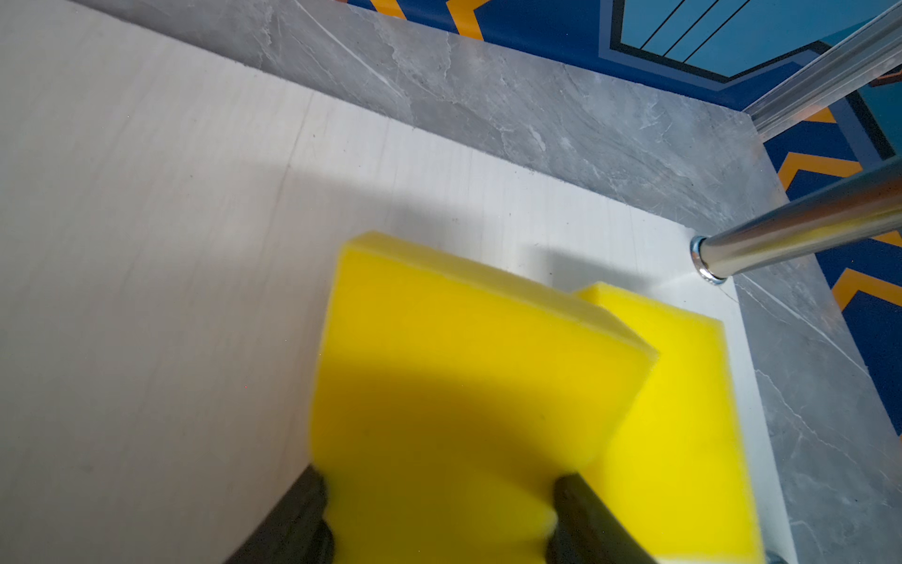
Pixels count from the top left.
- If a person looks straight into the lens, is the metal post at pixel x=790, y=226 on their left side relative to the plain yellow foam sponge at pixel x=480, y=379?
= yes
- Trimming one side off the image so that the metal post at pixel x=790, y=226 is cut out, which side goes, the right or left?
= right
